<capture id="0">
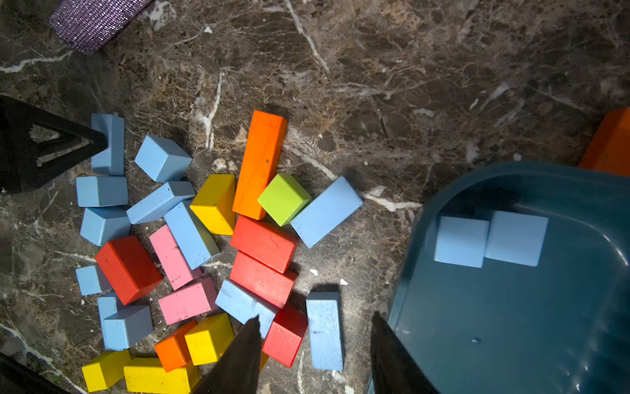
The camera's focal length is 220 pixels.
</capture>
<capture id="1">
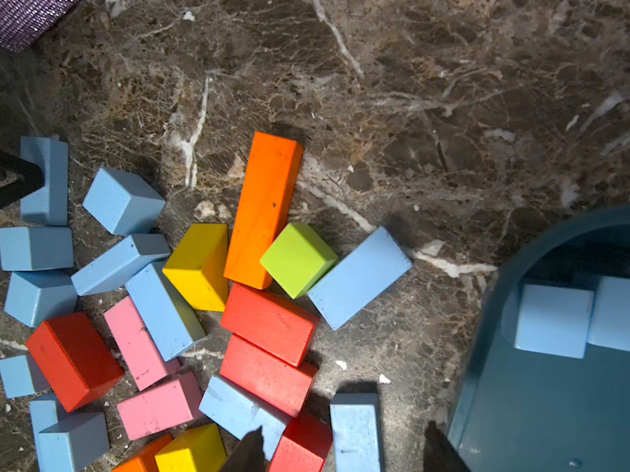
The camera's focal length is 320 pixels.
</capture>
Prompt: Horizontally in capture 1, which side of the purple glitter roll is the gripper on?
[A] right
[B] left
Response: [A]

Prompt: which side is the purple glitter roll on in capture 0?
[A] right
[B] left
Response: [B]

